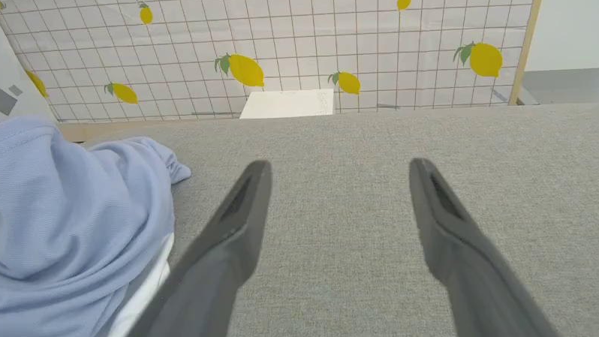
the spot at <182, 4> depth (from camera):
834 mm
the spot at <531, 63> z distance from camera:
1019 mm
the spot at <110, 321> distance from lens:
233 mm
the spot at <385, 264> z distance from camera:
256 mm
